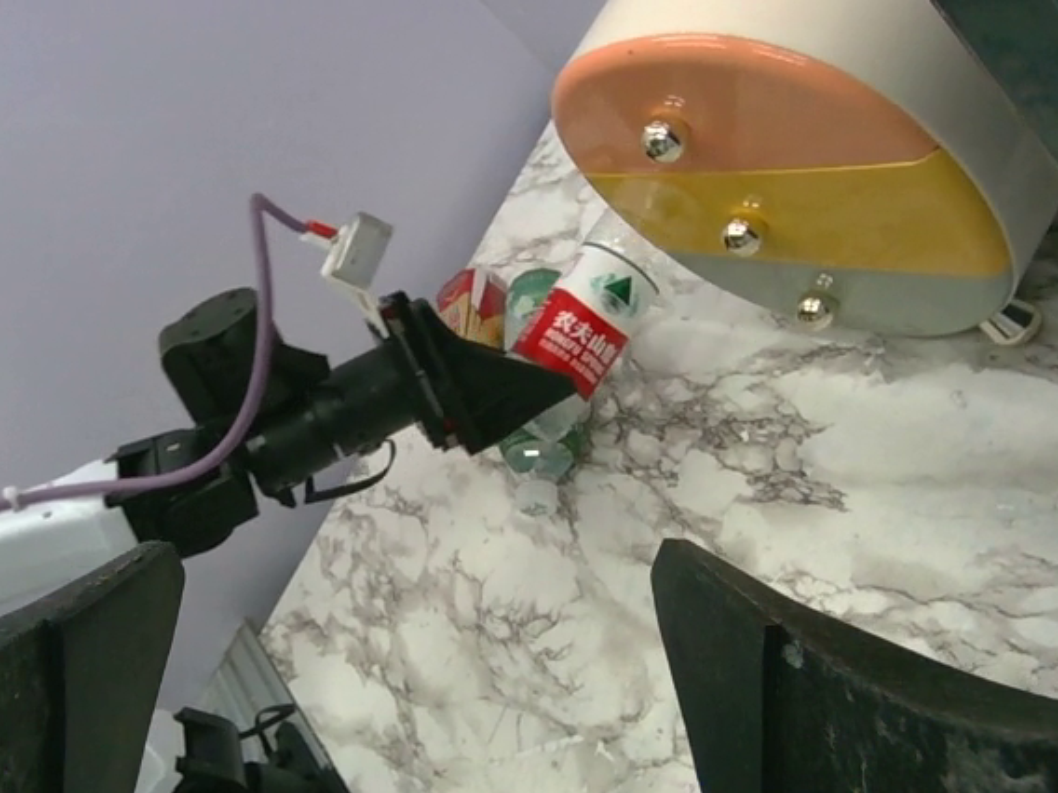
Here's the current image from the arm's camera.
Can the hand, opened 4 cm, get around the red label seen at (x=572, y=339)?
No
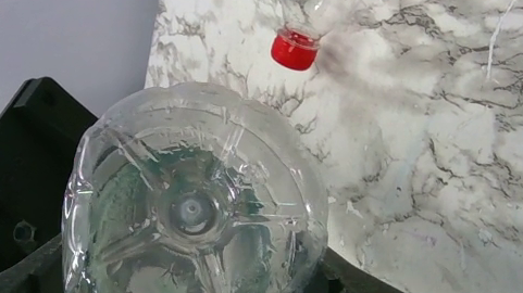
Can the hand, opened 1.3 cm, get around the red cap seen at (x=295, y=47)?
No
